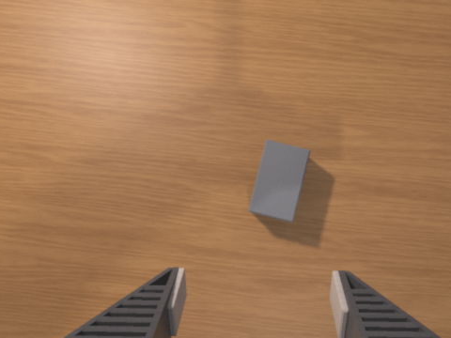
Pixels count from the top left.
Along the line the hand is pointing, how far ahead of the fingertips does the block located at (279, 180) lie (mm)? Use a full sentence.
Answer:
Ignoring sideways offset, the block located at (279, 180) is ahead of the fingertips along the gripper's axis by 121 millimetres.
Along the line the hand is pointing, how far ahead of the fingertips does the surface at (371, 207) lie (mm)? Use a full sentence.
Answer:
Ignoring sideways offset, the surface at (371, 207) is ahead of the fingertips along the gripper's axis by 139 millimetres.
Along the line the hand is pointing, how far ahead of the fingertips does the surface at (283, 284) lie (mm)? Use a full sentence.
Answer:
Ignoring sideways offset, the surface at (283, 284) is ahead of the fingertips along the gripper's axis by 112 millimetres.
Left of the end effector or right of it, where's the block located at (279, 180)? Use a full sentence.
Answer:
The side of the gripper that the block located at (279, 180) is on is the right.
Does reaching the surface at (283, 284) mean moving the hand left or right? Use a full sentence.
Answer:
To line up with the surface at (283, 284), the gripper must shift right.
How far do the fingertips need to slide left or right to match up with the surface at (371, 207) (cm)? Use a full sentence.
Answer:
In the left-right direction, the surface at (371, 207) is displaced from the claw by 8.2 centimetres right.
